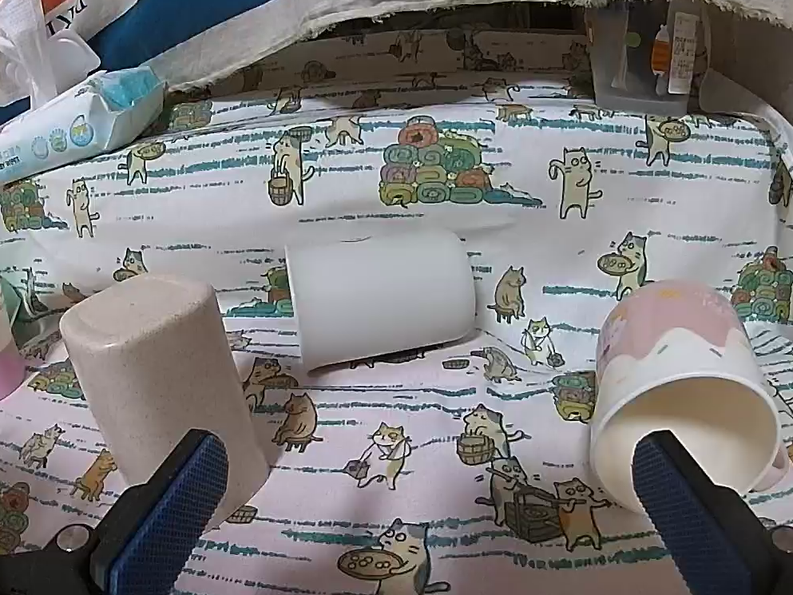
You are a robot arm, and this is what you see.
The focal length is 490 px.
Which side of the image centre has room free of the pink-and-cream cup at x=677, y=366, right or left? Left
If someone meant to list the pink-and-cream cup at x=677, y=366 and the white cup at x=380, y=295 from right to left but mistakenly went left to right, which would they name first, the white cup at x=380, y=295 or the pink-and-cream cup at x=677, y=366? The white cup
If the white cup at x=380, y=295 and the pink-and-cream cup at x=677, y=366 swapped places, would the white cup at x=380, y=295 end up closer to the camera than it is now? Yes
